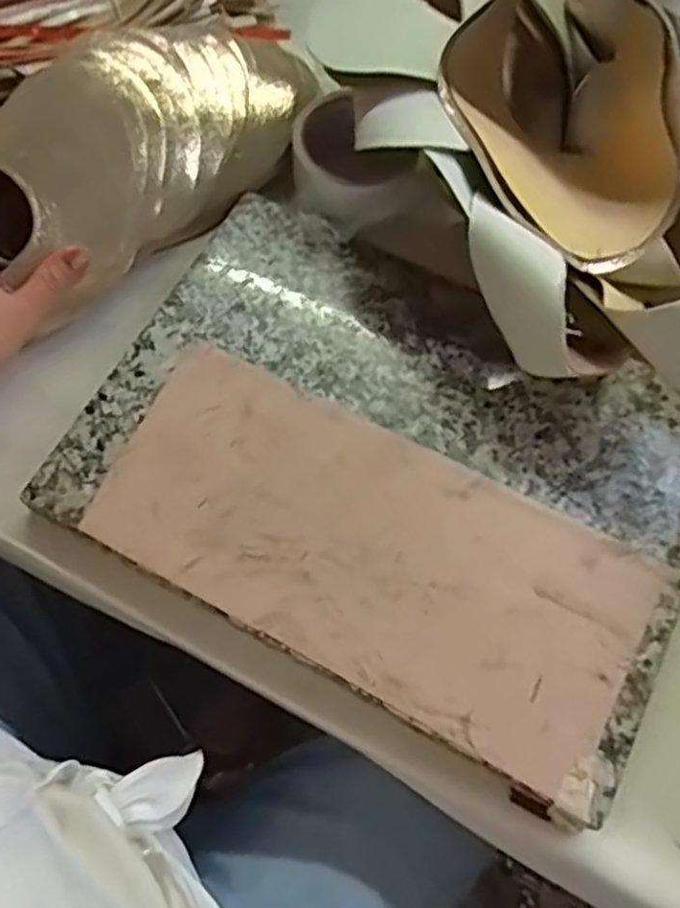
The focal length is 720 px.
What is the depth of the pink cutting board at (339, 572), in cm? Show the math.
Endpoints: (136, 430), (621, 693)
Physical size ~ 33.1 cm
Size in the image = sqrt((621 - 136)**2 + (693 - 430)**2) = 552 px
Depth = focal length * physical size / size in the image = 720 * 33.1 / 552 = 43.2 cm
